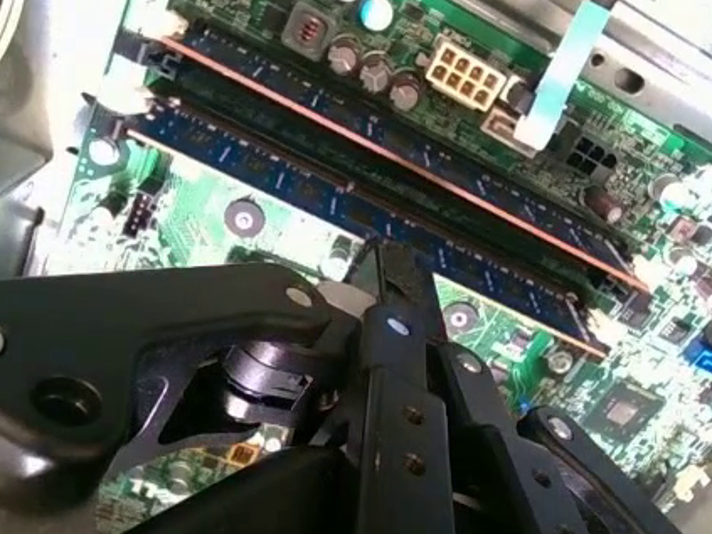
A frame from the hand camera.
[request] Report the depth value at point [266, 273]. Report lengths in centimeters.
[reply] 11.3 centimeters
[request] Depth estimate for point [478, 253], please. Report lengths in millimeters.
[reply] 194 millimeters
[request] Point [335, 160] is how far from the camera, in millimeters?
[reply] 194 millimeters
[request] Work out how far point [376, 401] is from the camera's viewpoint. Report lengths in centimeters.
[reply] 9.0 centimeters
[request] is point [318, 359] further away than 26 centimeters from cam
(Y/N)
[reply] N
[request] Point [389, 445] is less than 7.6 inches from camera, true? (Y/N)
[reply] Y
